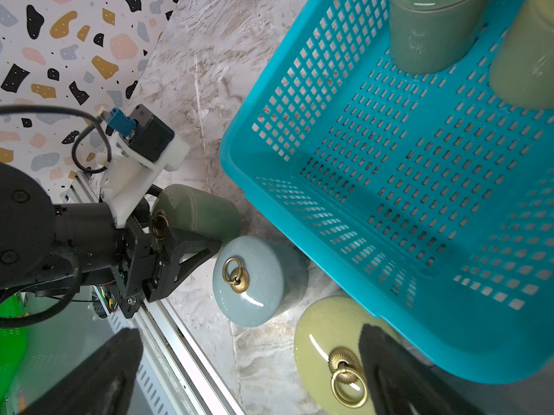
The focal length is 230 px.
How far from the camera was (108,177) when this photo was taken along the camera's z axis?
0.196 m

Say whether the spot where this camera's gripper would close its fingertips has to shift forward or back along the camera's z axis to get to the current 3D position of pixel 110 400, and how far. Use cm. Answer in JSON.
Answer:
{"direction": "back", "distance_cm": 2.0}

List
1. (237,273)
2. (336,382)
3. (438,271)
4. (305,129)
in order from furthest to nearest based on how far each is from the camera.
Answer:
(305,129)
(438,271)
(237,273)
(336,382)

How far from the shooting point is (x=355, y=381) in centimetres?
16.7

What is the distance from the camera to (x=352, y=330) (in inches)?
7.01

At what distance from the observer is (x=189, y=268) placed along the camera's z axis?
230 millimetres

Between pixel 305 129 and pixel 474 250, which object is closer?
pixel 474 250

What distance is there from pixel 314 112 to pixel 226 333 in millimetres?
296

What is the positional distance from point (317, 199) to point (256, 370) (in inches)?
8.40

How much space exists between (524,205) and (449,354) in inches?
5.83

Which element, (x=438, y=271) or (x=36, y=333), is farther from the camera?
(x=36, y=333)

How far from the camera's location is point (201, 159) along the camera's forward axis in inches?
15.52

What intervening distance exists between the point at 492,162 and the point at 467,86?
0.078 metres

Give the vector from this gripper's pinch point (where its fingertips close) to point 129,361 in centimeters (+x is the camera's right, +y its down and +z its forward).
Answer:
(-4.6, 0.5, -1.1)

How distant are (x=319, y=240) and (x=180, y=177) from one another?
0.313m

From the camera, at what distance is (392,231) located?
0.259 m

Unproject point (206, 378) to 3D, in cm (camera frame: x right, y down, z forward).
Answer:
(-9.9, 22.2, 31.6)

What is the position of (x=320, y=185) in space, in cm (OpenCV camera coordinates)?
(5.2, -2.6, 29.7)

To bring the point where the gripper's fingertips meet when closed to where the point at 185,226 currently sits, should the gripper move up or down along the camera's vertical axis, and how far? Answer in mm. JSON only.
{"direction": "up", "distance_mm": 32}

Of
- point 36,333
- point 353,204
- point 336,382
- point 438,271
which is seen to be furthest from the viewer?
point 36,333

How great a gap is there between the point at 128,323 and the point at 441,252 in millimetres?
471

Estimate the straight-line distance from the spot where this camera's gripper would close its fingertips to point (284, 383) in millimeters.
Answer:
232

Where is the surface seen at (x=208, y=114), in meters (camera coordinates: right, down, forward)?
(-0.125, -0.155, 0.406)

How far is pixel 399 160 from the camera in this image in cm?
26.9

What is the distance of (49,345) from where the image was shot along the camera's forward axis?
476 millimetres

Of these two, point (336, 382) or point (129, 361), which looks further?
point (336, 382)

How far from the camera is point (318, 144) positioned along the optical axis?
1.007 feet
